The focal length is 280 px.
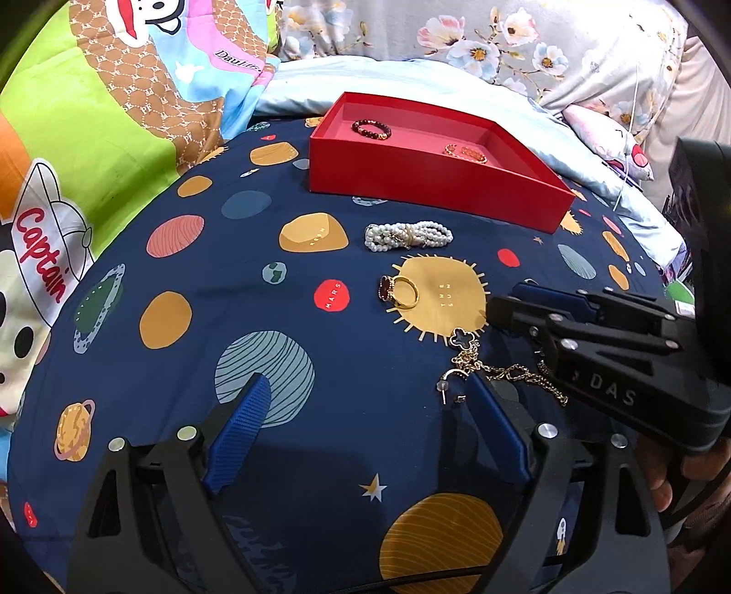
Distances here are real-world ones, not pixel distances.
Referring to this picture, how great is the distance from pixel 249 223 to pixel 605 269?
1.115 feet

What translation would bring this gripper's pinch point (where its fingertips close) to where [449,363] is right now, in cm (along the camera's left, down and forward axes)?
(-4.3, -0.1, 0.4)

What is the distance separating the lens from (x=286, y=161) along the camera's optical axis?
10.08 inches

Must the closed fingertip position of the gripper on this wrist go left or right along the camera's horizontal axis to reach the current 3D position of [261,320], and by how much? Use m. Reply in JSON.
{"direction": "left", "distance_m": 0.053}

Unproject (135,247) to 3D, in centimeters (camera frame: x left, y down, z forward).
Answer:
(17.5, -3.8, 15.9)

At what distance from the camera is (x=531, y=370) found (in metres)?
0.136

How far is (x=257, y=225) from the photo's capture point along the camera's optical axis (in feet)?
0.605

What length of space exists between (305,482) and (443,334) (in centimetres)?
10.0

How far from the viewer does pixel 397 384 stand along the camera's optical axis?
12.5 centimetres

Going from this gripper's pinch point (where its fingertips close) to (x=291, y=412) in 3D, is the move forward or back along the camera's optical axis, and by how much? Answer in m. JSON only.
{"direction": "back", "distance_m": 0.020}

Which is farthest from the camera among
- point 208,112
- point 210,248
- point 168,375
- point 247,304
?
point 208,112

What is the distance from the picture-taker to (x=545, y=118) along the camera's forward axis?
0.802 m

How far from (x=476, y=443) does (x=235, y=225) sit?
0.660ft

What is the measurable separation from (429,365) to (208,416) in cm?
10.1

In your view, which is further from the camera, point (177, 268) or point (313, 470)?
point (177, 268)

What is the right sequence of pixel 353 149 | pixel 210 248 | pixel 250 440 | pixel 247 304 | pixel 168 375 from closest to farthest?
pixel 250 440, pixel 168 375, pixel 247 304, pixel 210 248, pixel 353 149

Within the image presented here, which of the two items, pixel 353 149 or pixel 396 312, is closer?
pixel 396 312

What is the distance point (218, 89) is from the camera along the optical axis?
0.900ft

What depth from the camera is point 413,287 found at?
16.3 centimetres

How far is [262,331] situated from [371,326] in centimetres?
5.6

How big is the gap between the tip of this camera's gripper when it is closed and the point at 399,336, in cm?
2.6

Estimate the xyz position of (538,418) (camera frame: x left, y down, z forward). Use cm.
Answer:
(-9.1, 6.4, 11.8)

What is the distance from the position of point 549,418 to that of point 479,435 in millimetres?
47

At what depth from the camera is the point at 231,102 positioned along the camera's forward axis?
294 millimetres

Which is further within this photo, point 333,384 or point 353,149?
point 353,149

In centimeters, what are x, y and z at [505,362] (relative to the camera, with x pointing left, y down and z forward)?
(-7.7, 3.6, 13.8)

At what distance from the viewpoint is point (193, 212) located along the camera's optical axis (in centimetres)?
18.9
